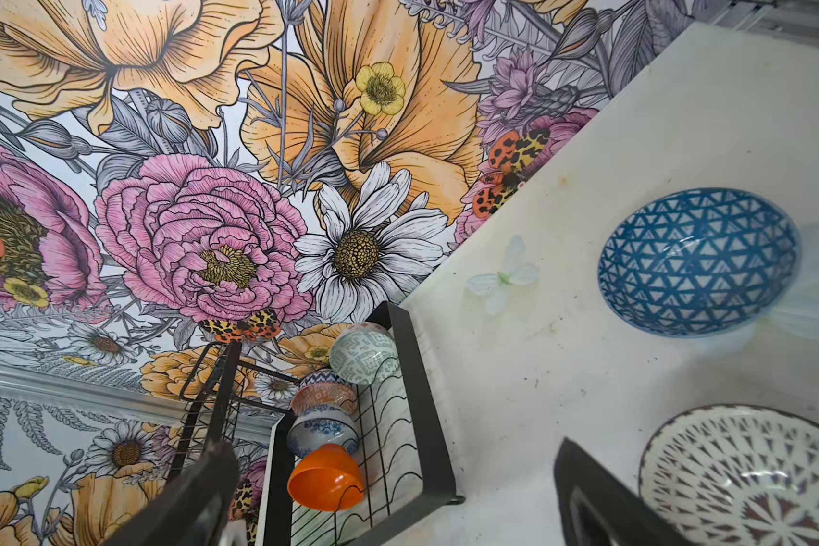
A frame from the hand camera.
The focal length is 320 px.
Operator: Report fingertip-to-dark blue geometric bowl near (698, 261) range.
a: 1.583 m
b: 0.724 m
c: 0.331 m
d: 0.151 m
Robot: c
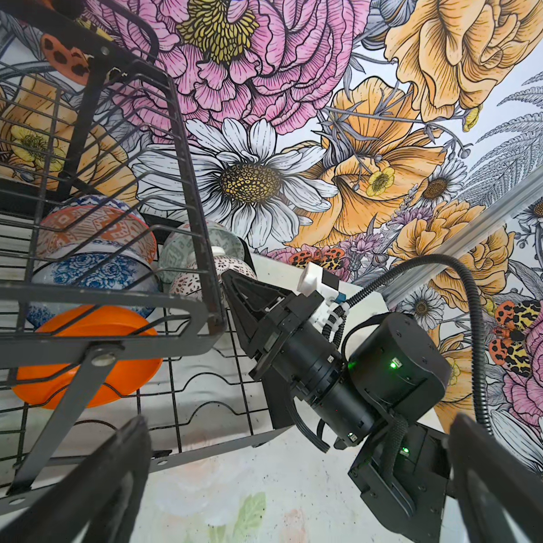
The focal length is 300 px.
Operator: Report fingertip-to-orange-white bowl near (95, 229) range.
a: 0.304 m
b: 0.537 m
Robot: a
